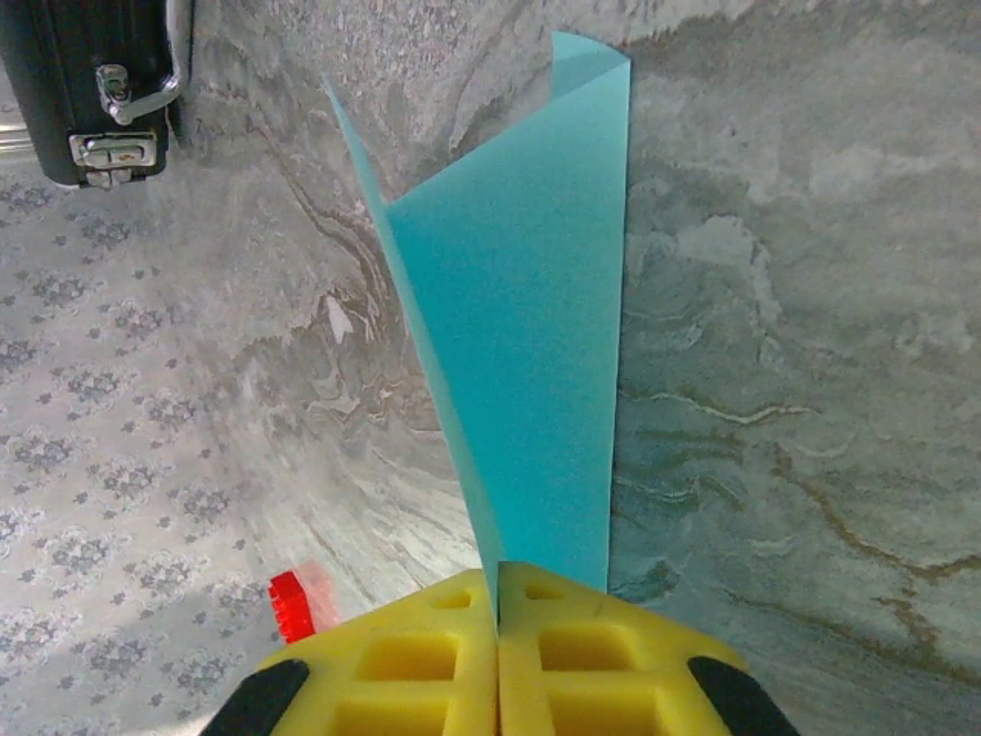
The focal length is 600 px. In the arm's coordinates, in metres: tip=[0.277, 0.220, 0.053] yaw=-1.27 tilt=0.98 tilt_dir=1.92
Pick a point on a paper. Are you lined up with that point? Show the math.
Paper: pixel (506, 246)
Going straight down, the gripper lands at: (663, 503)
Error right in the picture ≈ -0.043 m
Error up in the picture ≈ 0.041 m
Picture right, in the arm's axes = (cos(yaw), sin(yaw)) = (cos(-1.27), sin(-1.27)) = (0.296, -0.955)
Picture up, in the arm's axes = (-sin(yaw), cos(yaw)) = (0.955, 0.296)
Move = error right × picture right + error up × picture up = -0.043 × (0.296, -0.955) + 0.041 × (0.955, 0.296) = (0.026, 0.053) m
New position = tip + move = (0.277, 0.220) + (0.026, 0.053) = (0.303, 0.273) m
Length of the move = √(0.026² + 0.053²) = 0.059 m
Lined up (within 0.02 m)? 0.059 ≥ 0.02, so no
